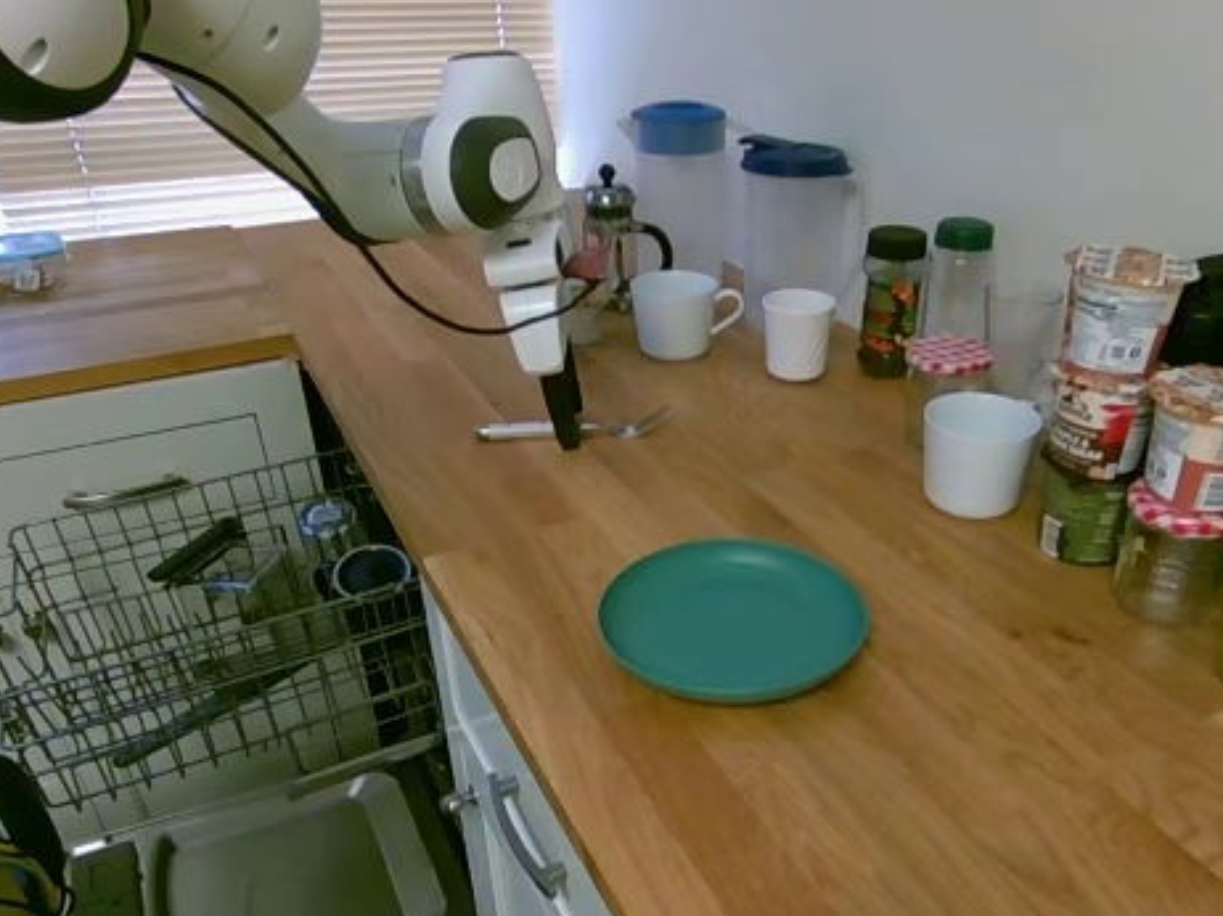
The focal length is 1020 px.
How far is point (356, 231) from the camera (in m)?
0.851
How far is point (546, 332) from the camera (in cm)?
88.9
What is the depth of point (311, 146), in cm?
78.4
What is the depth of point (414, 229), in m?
0.831
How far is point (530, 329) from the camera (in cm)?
88.8
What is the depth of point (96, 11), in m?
0.451
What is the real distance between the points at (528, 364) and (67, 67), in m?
0.470
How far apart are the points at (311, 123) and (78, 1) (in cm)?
35.5
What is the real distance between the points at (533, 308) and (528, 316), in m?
0.008
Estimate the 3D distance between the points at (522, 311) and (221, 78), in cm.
31.6
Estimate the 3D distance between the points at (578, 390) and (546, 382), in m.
0.114
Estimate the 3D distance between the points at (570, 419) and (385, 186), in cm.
26.8
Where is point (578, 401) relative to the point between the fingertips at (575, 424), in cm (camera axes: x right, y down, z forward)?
-0.1, -2.9, 2.8
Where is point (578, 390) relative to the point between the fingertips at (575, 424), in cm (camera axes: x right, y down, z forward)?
0.0, -3.9, 2.2
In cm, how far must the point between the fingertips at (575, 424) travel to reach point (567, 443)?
4.9
